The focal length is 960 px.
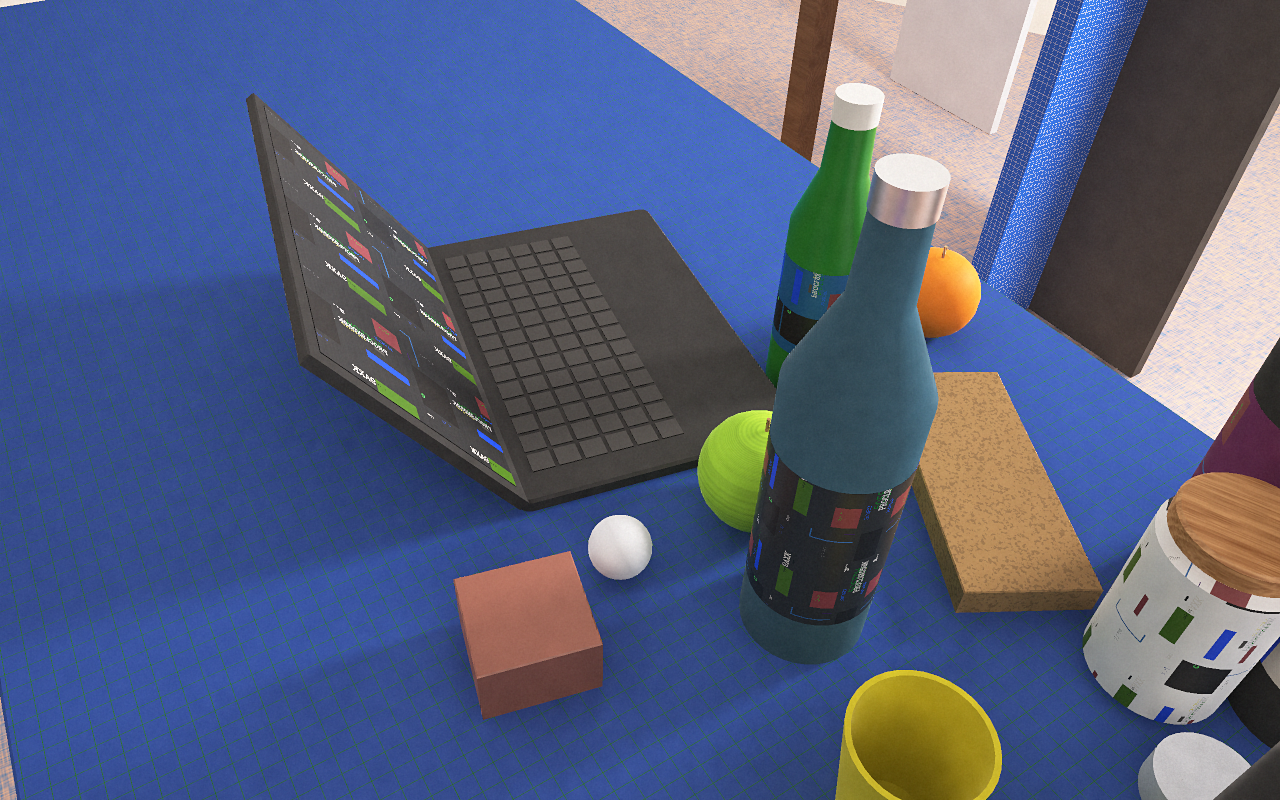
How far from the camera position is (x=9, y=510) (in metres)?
0.625

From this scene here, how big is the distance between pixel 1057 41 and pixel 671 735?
173.0 cm

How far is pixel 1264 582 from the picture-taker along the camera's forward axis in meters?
0.452

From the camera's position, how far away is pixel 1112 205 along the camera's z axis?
81.33 inches

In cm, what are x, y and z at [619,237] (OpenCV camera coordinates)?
(-1.8, -14.5, 85.9)

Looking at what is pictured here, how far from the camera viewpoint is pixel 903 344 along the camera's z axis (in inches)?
16.59

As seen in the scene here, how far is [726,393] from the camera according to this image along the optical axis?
2.339 ft

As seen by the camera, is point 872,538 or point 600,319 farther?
point 600,319

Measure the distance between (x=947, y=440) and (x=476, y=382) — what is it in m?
0.339

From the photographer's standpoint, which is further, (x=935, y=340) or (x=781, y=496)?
(x=935, y=340)

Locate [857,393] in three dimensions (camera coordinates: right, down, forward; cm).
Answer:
(9.7, -0.3, 42.8)

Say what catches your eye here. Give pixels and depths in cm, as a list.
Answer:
- ball (620, 547): 57.5 cm

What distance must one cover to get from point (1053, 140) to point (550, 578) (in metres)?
1.794

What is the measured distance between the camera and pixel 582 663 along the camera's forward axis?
0.523 m

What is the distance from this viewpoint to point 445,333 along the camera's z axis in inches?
28.18

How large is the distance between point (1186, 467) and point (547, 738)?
492mm

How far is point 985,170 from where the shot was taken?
285.5 cm

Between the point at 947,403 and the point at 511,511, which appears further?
the point at 947,403
